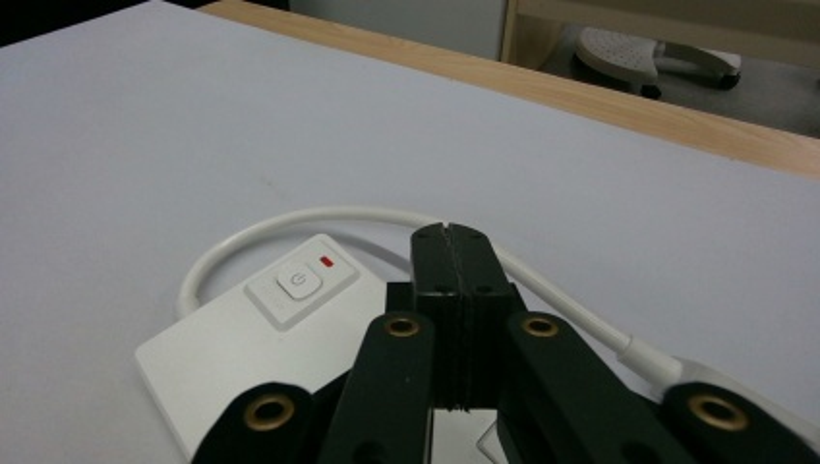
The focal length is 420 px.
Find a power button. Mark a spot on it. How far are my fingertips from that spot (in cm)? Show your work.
Where the fingertips would meet: at (442, 256), depth ≈ 11.2 cm
Power button: at (296, 279), depth ≈ 16.4 cm
Ahead = object depth − fingertip depth = 16.4 − 11.2 = 5.2 cm
Right of the fingertips ≈ -5.3 cm
Down from the fingertips ≈ 1.2 cm
Straight-line distance = √(ahead² + right² + down²) = √(5.2² + (-5.3)² + 1.2²) = 7.5 cm
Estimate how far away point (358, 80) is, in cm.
34.3
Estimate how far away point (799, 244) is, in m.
0.210
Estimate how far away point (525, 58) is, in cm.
149.2
